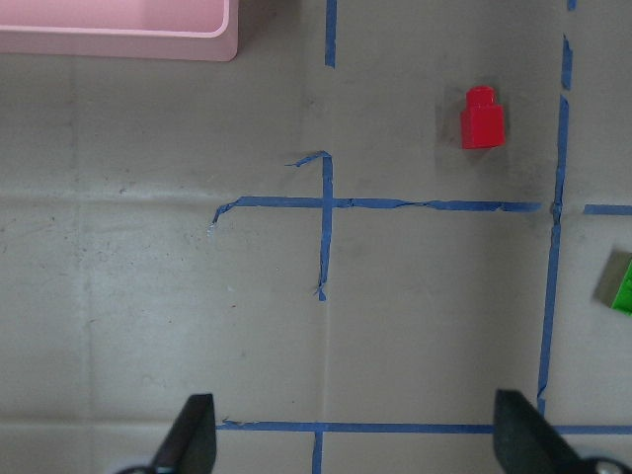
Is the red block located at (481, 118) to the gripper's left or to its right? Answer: right
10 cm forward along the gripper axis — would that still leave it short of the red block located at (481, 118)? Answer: Yes
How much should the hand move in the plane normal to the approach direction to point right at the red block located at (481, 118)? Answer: 14.2 cm right, 13.9 cm up
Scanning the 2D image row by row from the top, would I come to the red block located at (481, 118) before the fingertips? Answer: Yes
